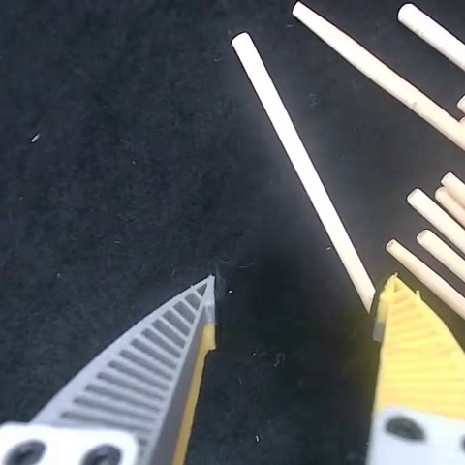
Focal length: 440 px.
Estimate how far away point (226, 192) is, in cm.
14.4
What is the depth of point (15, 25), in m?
0.136
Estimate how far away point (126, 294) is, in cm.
14.4
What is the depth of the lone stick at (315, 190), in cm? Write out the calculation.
True size ~ 9.8 cm
Opposite edges: (238, 35), (371, 301)
Apparent size = sqrt((371 - 238)**2 + (301 - 35)**2) = 297 px
Depth = focal length * true size / apparent size = 440 * 9.8 / 297 = 14.5 cm
